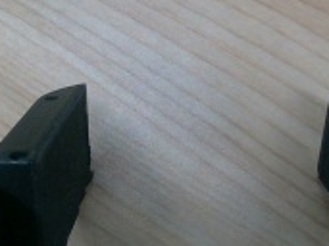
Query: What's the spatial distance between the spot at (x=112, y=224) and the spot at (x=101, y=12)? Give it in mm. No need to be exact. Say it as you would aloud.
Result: sixty-seven millimetres
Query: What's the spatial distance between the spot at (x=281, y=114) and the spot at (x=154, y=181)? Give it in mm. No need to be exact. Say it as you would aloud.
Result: forty millimetres
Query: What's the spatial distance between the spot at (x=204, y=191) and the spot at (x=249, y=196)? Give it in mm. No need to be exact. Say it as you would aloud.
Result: eleven millimetres
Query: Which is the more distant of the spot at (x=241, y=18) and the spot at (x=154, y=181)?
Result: the spot at (x=241, y=18)
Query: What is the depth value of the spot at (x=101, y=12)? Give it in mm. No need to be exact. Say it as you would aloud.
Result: one hundred thirty-one millimetres
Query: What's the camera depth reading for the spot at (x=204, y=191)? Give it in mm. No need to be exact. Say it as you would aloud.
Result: one hundred six millimetres
